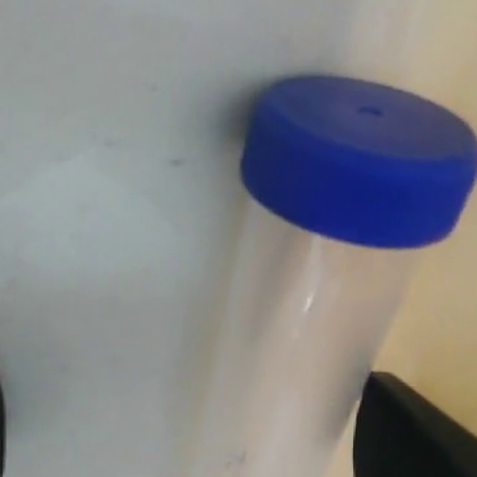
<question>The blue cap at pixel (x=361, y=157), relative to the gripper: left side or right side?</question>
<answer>Right.</answer>
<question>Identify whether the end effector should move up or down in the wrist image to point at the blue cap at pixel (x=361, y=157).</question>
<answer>Up.</answer>
